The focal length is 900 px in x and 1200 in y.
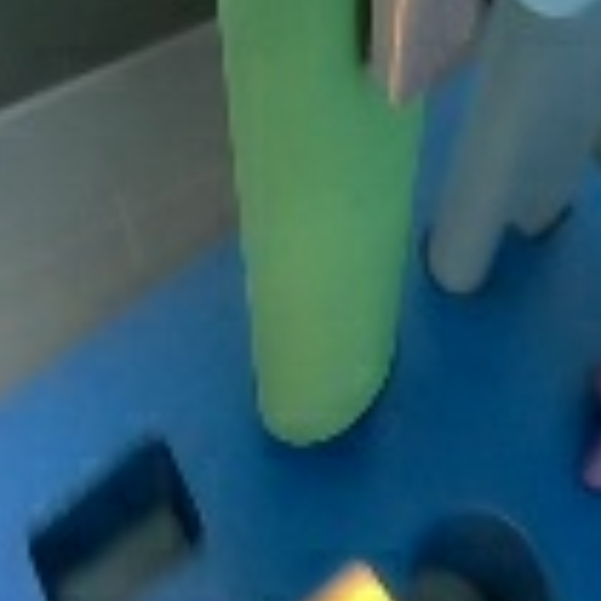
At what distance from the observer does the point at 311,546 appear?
25.6cm

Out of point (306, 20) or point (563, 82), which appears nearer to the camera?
point (306, 20)

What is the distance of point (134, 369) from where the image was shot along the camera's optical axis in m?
0.270

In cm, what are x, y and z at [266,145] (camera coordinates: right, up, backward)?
(-0.6, 2.1, -16.2)

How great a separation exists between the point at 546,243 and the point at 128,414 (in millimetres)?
140

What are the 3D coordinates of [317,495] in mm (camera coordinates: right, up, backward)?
(5, -41, -261)

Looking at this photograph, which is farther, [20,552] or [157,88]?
[157,88]

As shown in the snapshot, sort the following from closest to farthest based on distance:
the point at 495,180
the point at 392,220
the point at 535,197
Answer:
the point at 392,220
the point at 495,180
the point at 535,197

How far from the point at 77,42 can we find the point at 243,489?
0.171m

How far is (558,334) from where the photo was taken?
0.284 meters

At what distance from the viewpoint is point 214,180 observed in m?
0.352

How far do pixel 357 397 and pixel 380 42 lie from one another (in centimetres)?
11.9

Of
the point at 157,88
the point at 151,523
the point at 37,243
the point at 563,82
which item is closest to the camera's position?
the point at 563,82

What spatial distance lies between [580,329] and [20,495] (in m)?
0.172

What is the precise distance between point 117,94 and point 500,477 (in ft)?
0.635

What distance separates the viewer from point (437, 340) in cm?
28.0

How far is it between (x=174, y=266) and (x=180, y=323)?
0.064 m

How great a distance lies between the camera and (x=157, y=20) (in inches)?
14.56

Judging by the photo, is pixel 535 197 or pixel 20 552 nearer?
pixel 20 552

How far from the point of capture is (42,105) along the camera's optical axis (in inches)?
14.13

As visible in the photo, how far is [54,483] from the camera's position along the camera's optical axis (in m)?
0.256

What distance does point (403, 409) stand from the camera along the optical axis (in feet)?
0.892

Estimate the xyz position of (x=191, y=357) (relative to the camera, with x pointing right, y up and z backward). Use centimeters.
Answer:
(-3.3, -1.2, -27.2)
